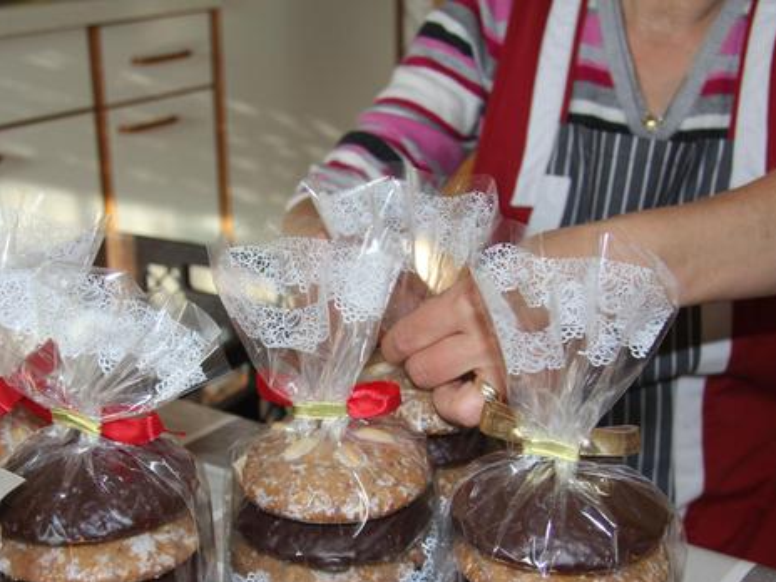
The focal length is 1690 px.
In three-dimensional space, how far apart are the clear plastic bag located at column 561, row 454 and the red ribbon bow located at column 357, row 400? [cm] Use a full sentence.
The real-world distance between the clear plastic bag located at column 561, row 454 and the red ribbon bow located at column 357, row 400 is approximately 10.6 cm.
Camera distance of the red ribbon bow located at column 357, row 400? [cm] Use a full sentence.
The z-distance from the camera to the red ribbon bow located at column 357, row 400 is 83.1 cm.
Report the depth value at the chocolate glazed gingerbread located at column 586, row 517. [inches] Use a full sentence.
The camera sees the chocolate glazed gingerbread located at column 586, row 517 at a depth of 30.0 in.
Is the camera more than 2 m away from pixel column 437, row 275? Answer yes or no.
No
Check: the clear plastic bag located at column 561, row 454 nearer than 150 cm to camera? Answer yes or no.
Yes
